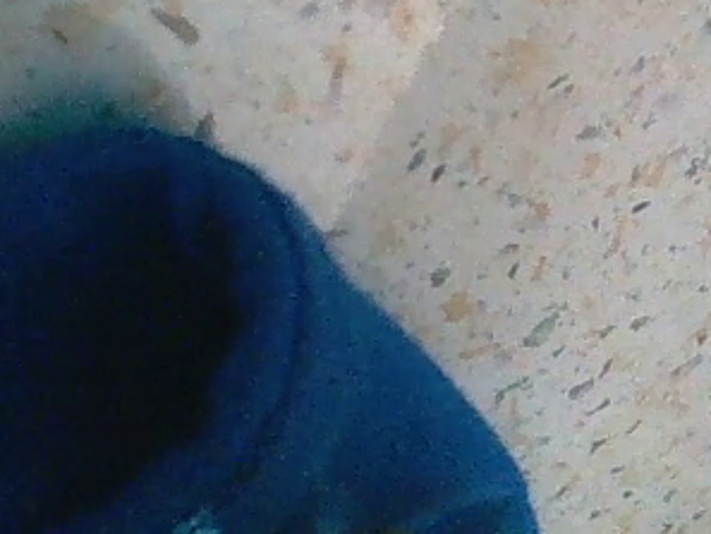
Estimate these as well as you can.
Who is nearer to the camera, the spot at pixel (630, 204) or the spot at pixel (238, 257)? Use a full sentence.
The nearer to the camera, of the spot at pixel (630, 204) and the spot at pixel (238, 257), is the spot at pixel (238, 257).
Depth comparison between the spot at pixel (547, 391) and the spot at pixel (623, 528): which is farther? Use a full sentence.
As for the spot at pixel (547, 391) and the spot at pixel (623, 528), the farther away is the spot at pixel (623, 528).
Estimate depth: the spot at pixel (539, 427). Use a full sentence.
The camera sees the spot at pixel (539, 427) at a depth of 10.5 centimetres.
